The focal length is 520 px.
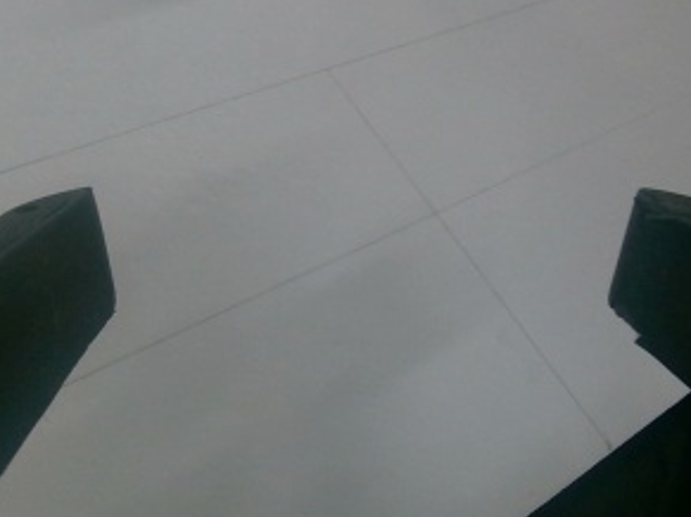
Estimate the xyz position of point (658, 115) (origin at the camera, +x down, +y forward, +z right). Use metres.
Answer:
(-0.074, 0.268, 0.160)

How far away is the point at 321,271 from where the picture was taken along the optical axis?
0.197 m

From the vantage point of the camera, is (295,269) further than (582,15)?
No

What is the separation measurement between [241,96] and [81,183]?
0.263 ft

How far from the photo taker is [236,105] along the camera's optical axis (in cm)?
23.0

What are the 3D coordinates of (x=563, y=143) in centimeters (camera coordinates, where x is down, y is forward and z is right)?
(-5.5, 24.8, 10.4)

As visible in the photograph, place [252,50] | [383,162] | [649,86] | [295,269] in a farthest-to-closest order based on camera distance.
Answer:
[649,86], [252,50], [383,162], [295,269]

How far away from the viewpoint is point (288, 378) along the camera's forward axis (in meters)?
0.175

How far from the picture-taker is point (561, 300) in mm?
208

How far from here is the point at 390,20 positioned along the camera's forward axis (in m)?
0.273

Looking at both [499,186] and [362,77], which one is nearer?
[499,186]

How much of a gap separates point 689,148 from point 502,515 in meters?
0.205

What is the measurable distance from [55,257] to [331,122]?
0.176m

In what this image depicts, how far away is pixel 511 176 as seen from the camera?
234 mm

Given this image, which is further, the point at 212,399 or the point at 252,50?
the point at 252,50

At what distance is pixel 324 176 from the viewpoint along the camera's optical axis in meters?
0.218

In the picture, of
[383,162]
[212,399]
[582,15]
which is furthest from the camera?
[582,15]

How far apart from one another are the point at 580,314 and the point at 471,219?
0.186 feet

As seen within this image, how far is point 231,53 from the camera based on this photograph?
0.804 feet

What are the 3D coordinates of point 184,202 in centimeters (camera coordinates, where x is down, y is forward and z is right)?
(-2.2, 20.1, -6.4)

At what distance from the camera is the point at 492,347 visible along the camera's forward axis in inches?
7.60

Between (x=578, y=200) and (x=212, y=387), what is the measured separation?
0.175 metres

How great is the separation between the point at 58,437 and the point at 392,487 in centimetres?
10.5
